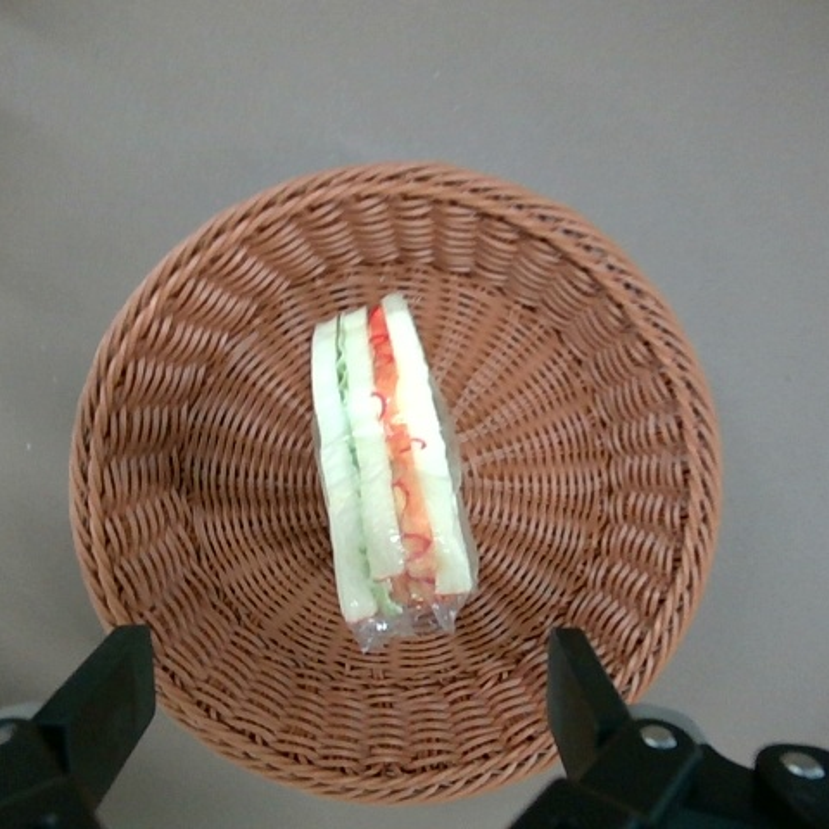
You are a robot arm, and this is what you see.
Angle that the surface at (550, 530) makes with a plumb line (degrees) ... 86 deg
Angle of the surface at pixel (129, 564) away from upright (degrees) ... 31 deg
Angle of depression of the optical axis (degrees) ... 85 deg
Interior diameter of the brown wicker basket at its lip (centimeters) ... 27.2 centimetres
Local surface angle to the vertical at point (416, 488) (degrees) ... 48 deg
